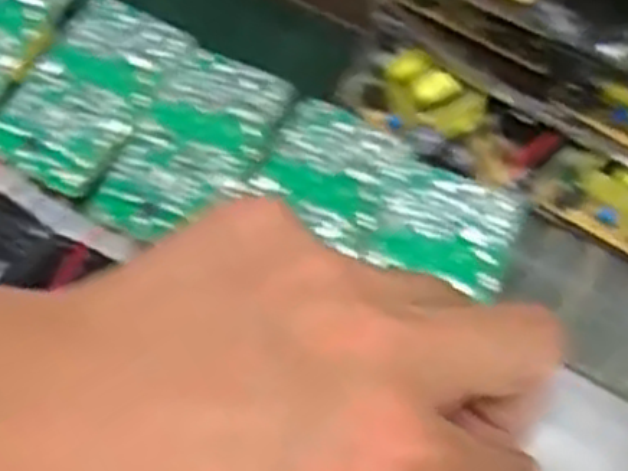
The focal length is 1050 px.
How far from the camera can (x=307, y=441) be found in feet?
0.667

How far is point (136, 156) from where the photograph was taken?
1.033 feet

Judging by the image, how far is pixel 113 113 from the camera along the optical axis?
0.324 m

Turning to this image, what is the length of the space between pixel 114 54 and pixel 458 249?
125 mm

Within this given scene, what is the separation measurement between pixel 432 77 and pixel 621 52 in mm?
89

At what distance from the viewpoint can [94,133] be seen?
0.322 meters

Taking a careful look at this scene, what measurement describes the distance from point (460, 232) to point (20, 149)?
0.134 metres

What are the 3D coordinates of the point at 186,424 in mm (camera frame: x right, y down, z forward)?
(-24, 36, 206)

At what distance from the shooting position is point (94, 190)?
0.311 m

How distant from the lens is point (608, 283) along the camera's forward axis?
353mm

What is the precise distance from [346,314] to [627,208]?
16.4 centimetres

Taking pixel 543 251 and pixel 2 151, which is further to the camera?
pixel 543 251

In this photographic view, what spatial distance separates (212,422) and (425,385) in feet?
0.141

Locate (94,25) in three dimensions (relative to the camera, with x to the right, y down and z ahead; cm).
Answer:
(-6.9, -6.6, 33.5)

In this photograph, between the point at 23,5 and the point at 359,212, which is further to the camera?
the point at 23,5

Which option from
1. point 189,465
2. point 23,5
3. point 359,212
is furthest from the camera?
point 23,5

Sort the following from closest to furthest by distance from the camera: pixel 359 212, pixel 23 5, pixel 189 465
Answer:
pixel 189 465, pixel 359 212, pixel 23 5

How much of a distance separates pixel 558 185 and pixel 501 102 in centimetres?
3.4

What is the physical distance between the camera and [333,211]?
303 mm

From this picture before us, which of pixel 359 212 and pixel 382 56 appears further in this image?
pixel 382 56

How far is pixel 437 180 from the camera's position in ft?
0.984

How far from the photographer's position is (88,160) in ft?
1.046

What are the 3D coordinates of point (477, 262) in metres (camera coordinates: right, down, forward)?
(0.046, 0.008, 0.291)
